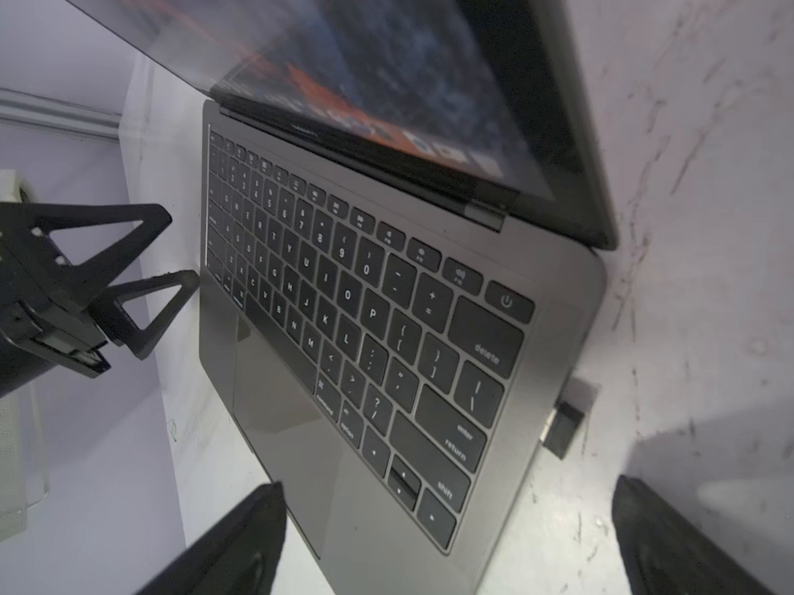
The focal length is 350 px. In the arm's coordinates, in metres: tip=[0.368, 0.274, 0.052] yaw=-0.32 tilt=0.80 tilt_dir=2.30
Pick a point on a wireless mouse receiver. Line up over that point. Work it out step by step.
Wireless mouse receiver: at (564, 423)
Going straight down, the gripper lands at: (504, 457)
Offset right in the image ≈ 0.018 m
Offset up in the image ≈ 0.015 m
Image right, in the arm's axes = (cos(yaw), sin(yaw)) = (cos(-0.32), sin(-0.32)) = (0.949, -0.315)
Image up, in the arm's axes = (-sin(yaw), cos(yaw)) = (0.315, 0.949)
Move = offset right × image right + offset up × image up = 0.018 × (0.949, -0.315) + 0.015 × (0.315, 0.949) = (0.022, 0.009) m
Goal = tip + move = (0.368, 0.274) + (0.022, 0.009) = (0.390, 0.283) m
Length of the move = √(0.022² + 0.009²) = 0.024 m
Lined up before the move (within 0.02 m)? 0.024 ≥ 0.02, so no
